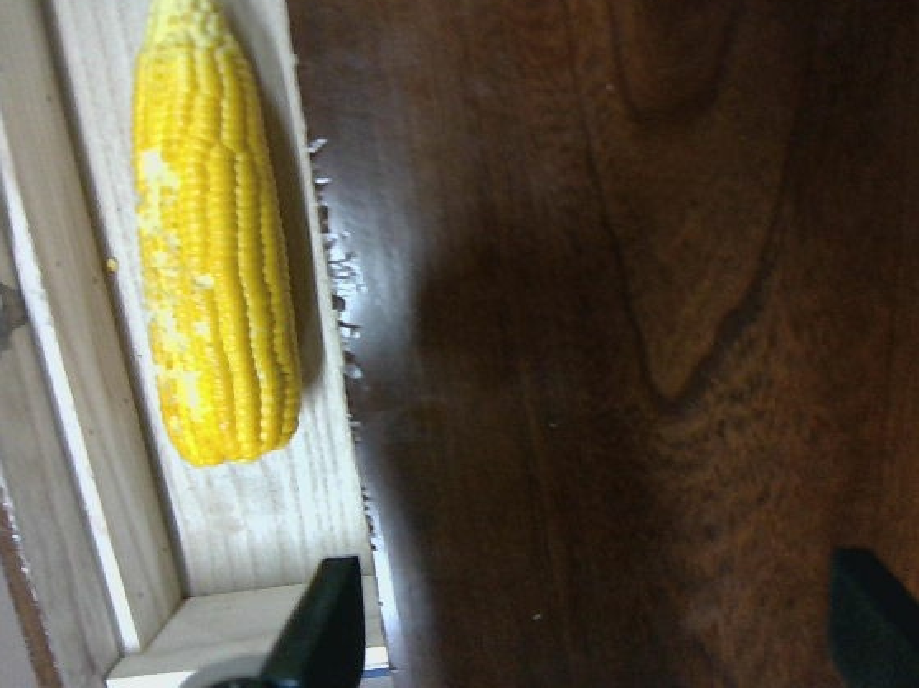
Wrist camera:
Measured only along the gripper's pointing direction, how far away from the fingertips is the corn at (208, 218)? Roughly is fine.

Approx. 11 cm.

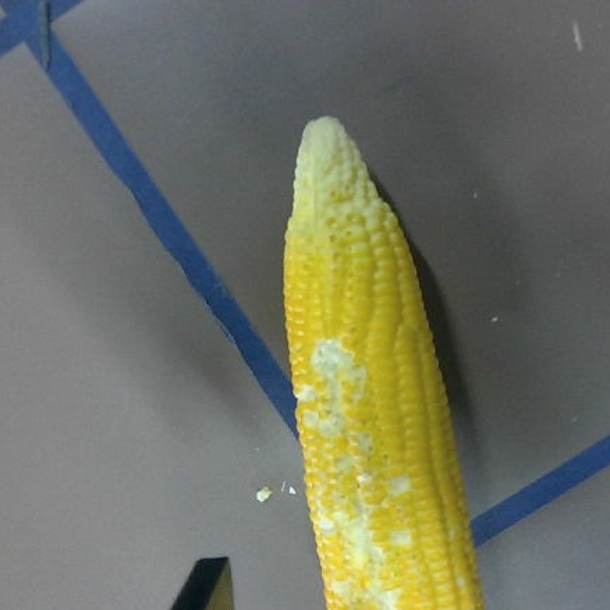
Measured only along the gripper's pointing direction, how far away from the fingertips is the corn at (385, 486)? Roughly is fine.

Approx. 3 cm.

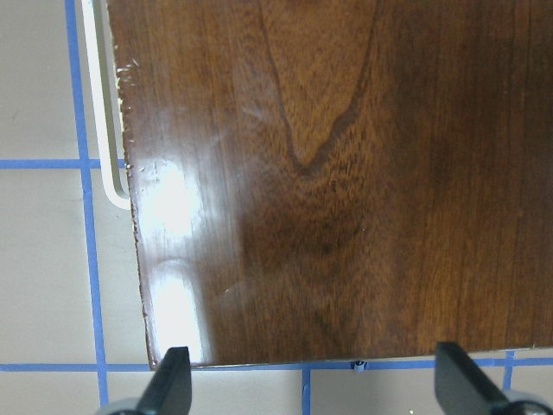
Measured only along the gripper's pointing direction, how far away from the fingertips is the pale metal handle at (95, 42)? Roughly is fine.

Approx. 12 cm.

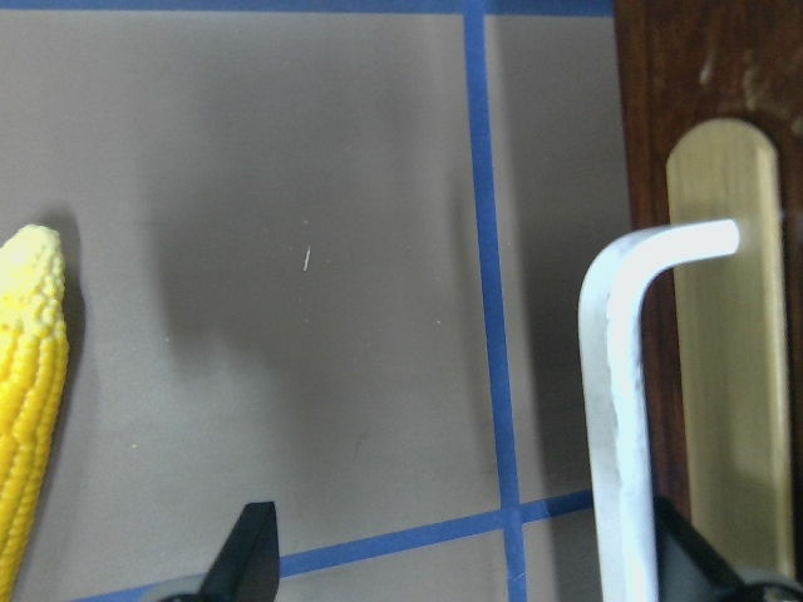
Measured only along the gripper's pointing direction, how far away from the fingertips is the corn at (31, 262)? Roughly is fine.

Approx. 4 cm.

